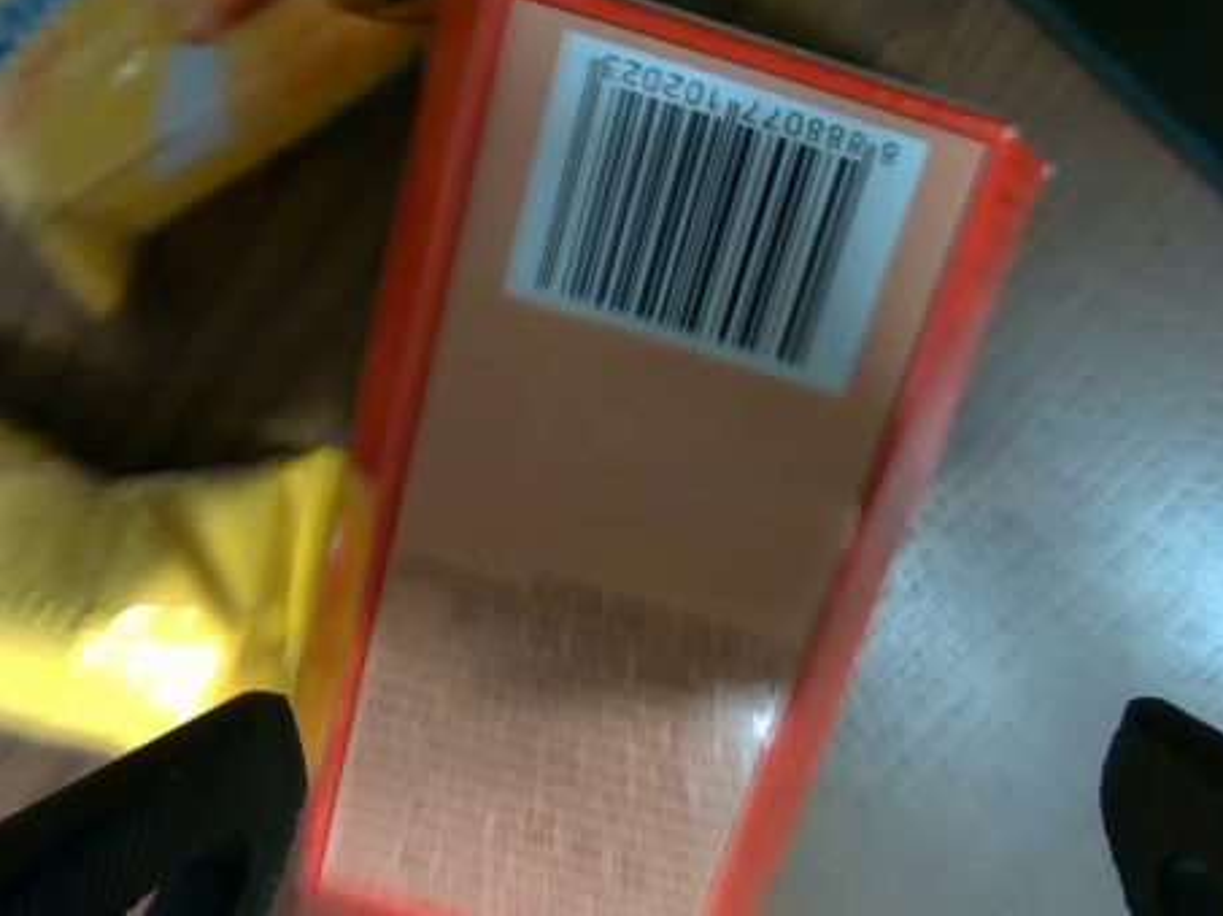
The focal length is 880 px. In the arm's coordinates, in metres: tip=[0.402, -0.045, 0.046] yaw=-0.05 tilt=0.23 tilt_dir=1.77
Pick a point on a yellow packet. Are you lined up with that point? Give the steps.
Yellow packet: at (122, 66)
Where the gripper would land: (694, 673)
Gap right in the picture ≈ -0.076 m
Gap up in the picture ≈ 0.074 m
Picture right, in the arm's axes = (cos(yaw), sin(yaw)) = (cos(-0.05), sin(-0.05)) = (0.999, -0.050)
Picture up, in the arm's axes = (-sin(yaw), cos(yaw)) = (0.050, 0.999)
Move = gap right · picture right + gap up · picture up = -0.076 · (0.999, -0.050) + 0.074 · (0.050, 0.999) = (-0.072, 0.078) m
Goal = tip + move = (0.402, -0.045) + (-0.072, 0.078) = (0.330, 0.033) m
Length of the move = √((-0.072)² + 0.078²) = 0.106 m
Lined up (within 0.02 m)? 0.106 ≥ 0.02, so no
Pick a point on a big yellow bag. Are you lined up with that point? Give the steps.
Big yellow bag: at (60, 603)
Where the gripper would land: (694, 673)
Gap right in the picture ≈ -0.091 m
Gap up in the picture ≈ 0.000 m
Picture right, in the arm's axes = (cos(yaw), sin(yaw)) = (cos(-0.05), sin(-0.05)) = (0.999, -0.050)
Picture up, in the arm's axes = (-sin(yaw), cos(yaw)) = (0.050, 0.999)
Move = gap right · picture right + gap up · picture up = -0.091 · (0.999, -0.050) + 0.000 · (0.050, 0.999) = (-0.091, 0.005) m
Goal = tip + move = (0.402, -0.045) + (-0.091, 0.005) = (0.311, -0.040) m
Length of the move = √((-0.091)² + 0.005²) = 0.091 m
Lined up (within 0.02 m)? 0.091 ≥ 0.02, so no
